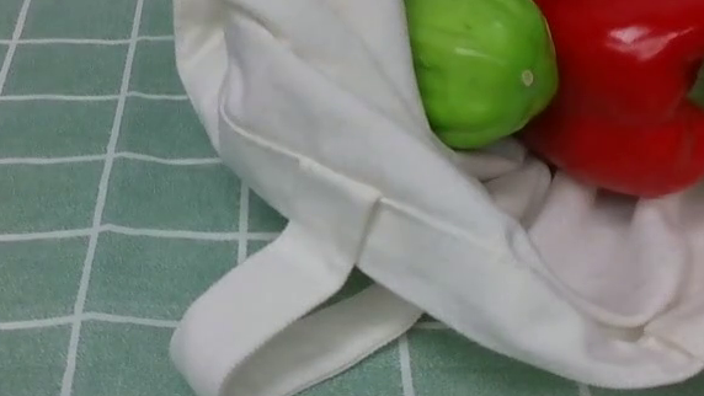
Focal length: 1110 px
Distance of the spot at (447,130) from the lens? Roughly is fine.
312 mm

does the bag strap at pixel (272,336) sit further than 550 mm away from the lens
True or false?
false

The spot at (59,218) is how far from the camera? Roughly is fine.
348 mm

